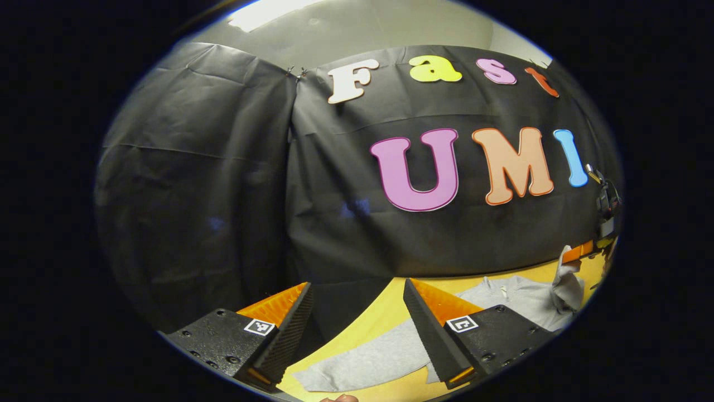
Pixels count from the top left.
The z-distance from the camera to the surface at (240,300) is 39.7 centimeters.
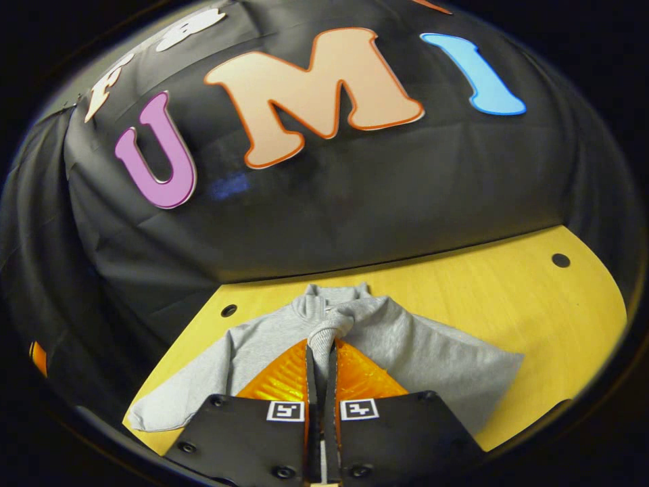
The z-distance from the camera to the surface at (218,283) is 64.7 centimeters.
